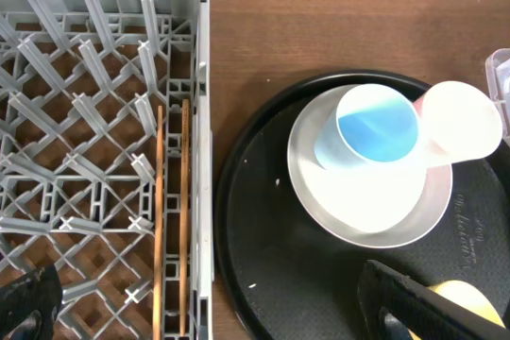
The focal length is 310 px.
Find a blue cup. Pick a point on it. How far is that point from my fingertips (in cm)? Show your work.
Where the fingertips would meet: at (209, 279), depth ≈ 9.5 cm
Blue cup: at (367, 138), depth ≈ 31.1 cm
Ahead = object depth - fingertip depth = 31.1 - 9.5 = 21.6 cm
Right of the fingertips ≈ 15.9 cm
Down from the fingertips ≈ -6.6 cm
Total distance = √(ahead² + right² + down²) = √(21.6² + 15.9² + (-6.6)²) = 27.6 cm
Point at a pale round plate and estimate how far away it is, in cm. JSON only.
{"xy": [378, 207], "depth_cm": 34.4}
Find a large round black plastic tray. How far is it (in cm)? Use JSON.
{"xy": [290, 268], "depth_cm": 32.4}
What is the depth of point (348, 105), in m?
0.29
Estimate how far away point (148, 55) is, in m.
0.28
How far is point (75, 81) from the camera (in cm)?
35.6
